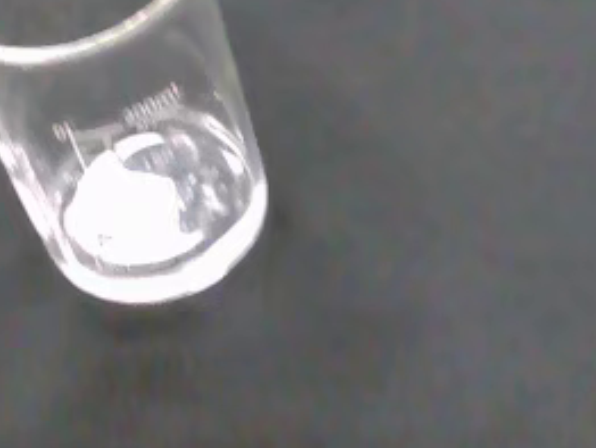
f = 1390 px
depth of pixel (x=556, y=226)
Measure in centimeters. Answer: About 36.9 centimeters.
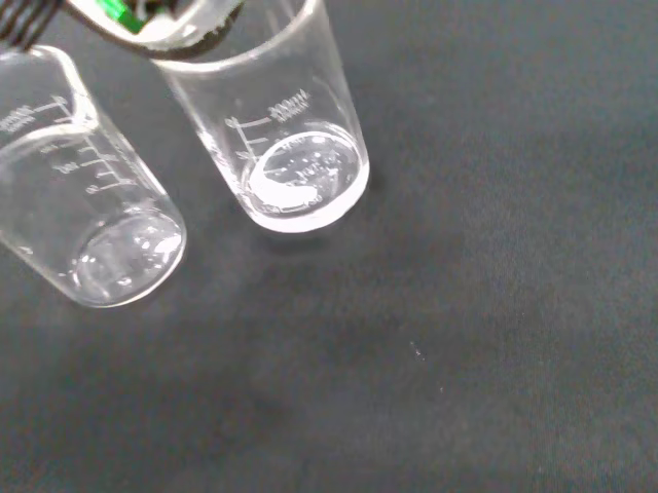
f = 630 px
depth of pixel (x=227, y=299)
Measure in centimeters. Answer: About 26.7 centimeters.
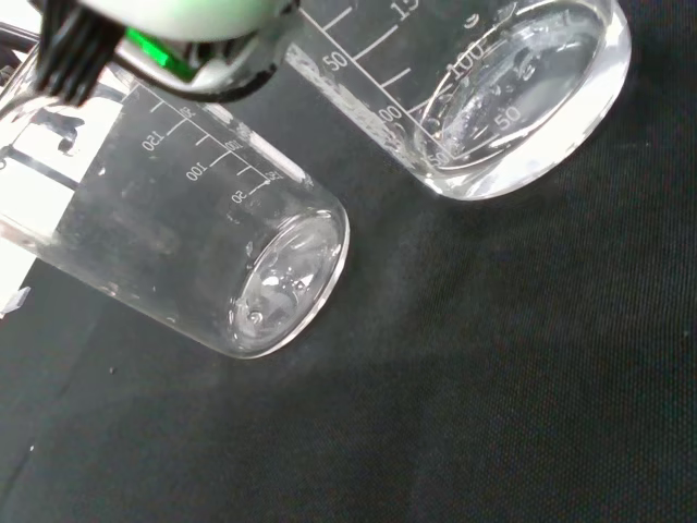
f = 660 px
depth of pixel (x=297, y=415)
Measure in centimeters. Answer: About 17.2 centimeters.
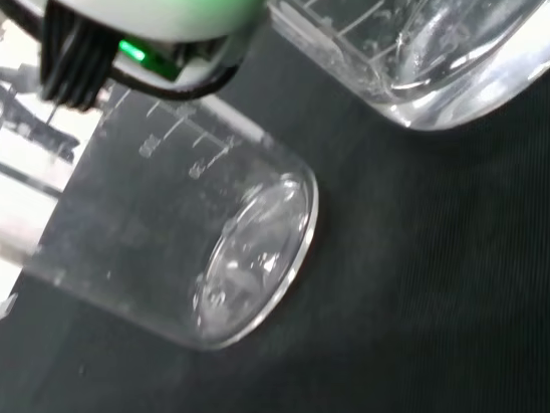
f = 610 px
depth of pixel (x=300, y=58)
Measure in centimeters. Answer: About 23.1 centimeters.
